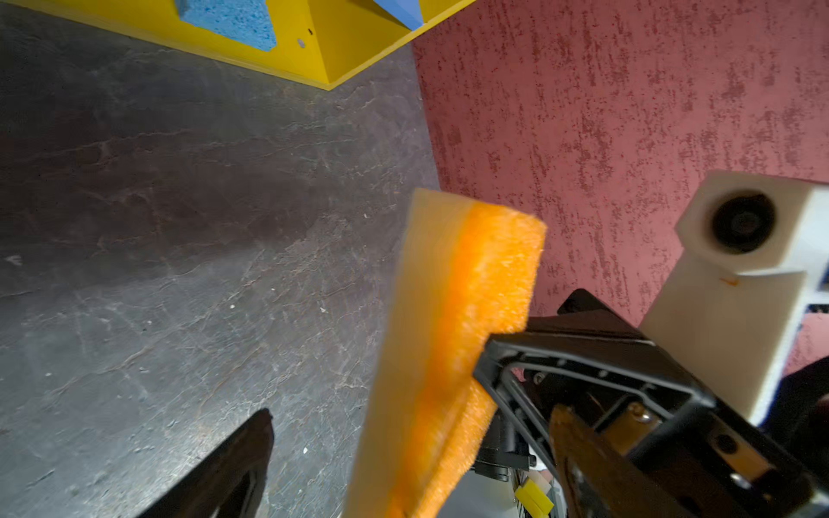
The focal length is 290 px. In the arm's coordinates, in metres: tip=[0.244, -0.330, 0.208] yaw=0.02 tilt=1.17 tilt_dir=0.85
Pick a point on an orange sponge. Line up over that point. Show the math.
Orange sponge: pixel (444, 421)
Where the gripper would land: (157, 387)
Gap right in the picture ≈ 0.022 m
Gap up in the picture ≈ -0.002 m
Picture right, in the arm's axes = (cos(yaw), sin(yaw)) = (cos(0.02), sin(0.02)) = (1.000, 0.020)
Picture up, in the arm's axes = (-sin(yaw), cos(yaw)) = (-0.020, 1.000)
Move = gap right × picture right + gap up × picture up = 0.022 × (1.000, 0.020) + (-0.002) × (-0.020, 1.000) = (0.022, -0.002) m
New position = tip + move = (0.244, -0.330) + (0.022, -0.002) = (0.266, -0.332) m
Distance to move = √(0.022² + (-0.002)²) = 0.022 m
Lined up to begin with (within 0.02 m)? 0.022 ≥ 0.02, so no
